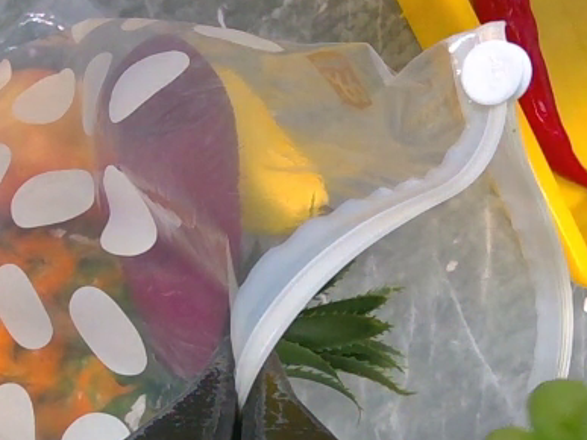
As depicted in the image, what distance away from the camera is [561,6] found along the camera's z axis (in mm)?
435

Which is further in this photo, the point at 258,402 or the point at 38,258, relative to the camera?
the point at 38,258

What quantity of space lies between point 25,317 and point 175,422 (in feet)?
0.444

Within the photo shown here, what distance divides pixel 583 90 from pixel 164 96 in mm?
332

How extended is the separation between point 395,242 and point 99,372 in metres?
0.234

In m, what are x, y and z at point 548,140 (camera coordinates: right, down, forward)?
(0.153, -0.047, 0.403)

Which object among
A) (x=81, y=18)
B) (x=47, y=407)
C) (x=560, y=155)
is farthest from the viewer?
(x=560, y=155)

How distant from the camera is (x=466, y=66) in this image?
170mm

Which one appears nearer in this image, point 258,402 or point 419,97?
point 258,402

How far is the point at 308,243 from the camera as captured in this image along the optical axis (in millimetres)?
140

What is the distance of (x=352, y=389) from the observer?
1.233 feet

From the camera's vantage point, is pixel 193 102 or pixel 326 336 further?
pixel 326 336

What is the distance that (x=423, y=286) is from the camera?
394mm

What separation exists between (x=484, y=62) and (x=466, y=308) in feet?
0.847

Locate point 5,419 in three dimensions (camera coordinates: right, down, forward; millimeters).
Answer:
(-95, 66, 208)

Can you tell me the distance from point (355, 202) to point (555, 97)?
0.326m

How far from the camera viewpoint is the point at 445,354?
396 mm

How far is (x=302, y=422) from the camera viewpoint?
9.3cm

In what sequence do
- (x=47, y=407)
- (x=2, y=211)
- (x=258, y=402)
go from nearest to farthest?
(x=258, y=402), (x=47, y=407), (x=2, y=211)

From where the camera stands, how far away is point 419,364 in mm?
391

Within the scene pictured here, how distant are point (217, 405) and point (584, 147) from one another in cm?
39.7

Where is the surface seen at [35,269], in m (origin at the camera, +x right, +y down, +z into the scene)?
(-0.084, 0.016, 0.210)

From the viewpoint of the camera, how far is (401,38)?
39.9 centimetres
